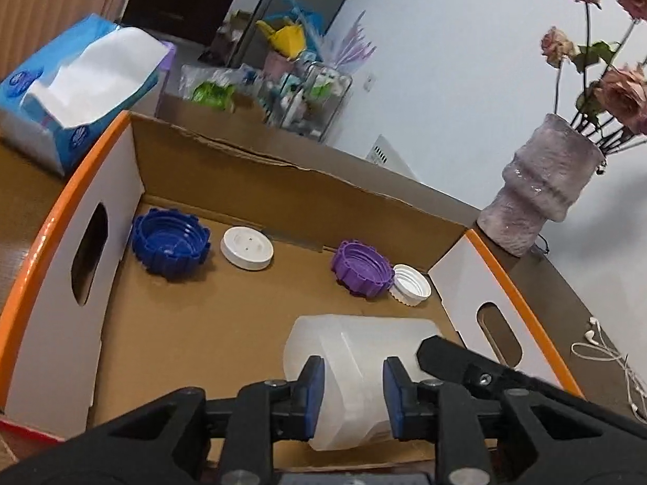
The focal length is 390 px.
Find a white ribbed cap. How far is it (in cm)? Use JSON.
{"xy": [411, 284], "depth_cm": 34.7}
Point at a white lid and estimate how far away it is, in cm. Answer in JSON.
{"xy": [247, 248], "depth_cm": 27.9}
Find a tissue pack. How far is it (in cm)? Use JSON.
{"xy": [75, 88], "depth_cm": 21.7}
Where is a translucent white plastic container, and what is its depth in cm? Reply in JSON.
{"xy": [358, 371], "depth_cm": 14.7}
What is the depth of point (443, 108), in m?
1.234
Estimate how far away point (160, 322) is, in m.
0.203
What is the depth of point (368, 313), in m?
0.308
